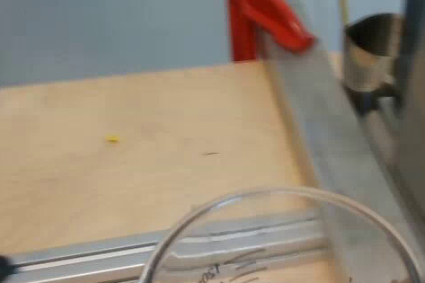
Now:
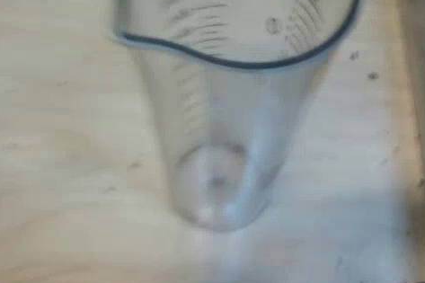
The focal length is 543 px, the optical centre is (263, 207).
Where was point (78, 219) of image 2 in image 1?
out of view
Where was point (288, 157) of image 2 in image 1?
out of view
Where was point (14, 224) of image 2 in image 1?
out of view
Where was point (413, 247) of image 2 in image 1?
out of view
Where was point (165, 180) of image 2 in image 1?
out of view
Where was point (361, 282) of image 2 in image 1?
out of view
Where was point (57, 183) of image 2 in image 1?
out of view
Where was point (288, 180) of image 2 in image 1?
out of view
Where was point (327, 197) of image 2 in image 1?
out of view
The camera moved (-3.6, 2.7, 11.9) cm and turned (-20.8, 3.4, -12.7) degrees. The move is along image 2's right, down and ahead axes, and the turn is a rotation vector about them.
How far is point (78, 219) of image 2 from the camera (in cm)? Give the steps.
In image 1: out of view, so can't triangulate
Depth ≈ 20.6 cm
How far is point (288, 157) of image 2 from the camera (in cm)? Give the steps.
In image 1: out of view, so can't triangulate
Depth ≈ 22.9 cm
